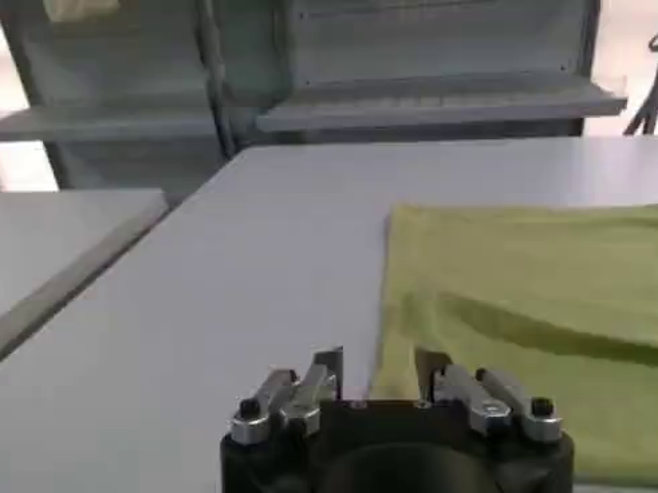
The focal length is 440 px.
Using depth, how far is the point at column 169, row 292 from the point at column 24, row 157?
2152 millimetres

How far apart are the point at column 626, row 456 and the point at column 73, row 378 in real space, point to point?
321 millimetres

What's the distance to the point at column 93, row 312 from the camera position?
360 millimetres

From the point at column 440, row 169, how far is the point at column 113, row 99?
1434 millimetres

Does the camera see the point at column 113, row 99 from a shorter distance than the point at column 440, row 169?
no

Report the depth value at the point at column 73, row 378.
296 millimetres

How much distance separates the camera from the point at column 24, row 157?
2076 millimetres

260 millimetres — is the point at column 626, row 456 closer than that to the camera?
yes

